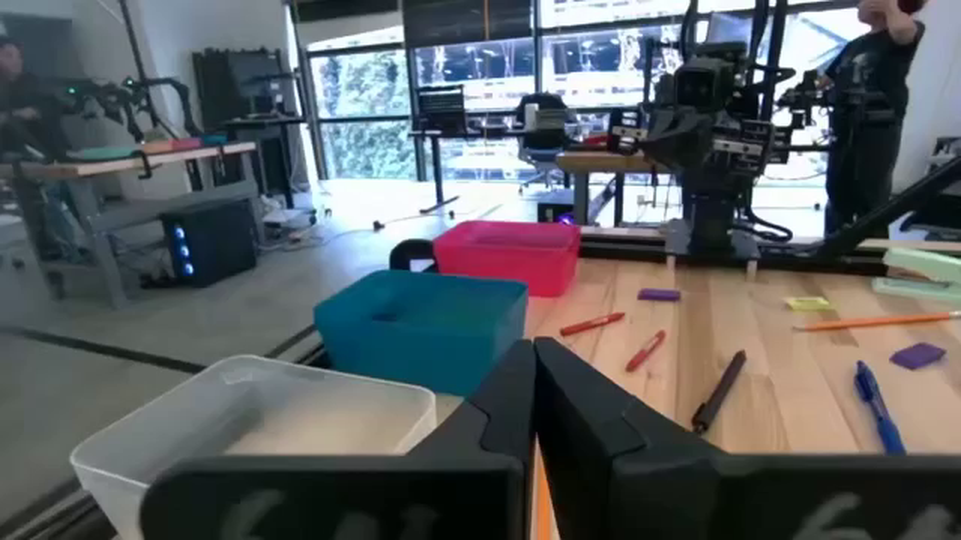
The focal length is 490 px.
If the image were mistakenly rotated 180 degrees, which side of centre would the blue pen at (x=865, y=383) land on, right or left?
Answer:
left
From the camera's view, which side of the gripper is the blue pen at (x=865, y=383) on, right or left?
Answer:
right
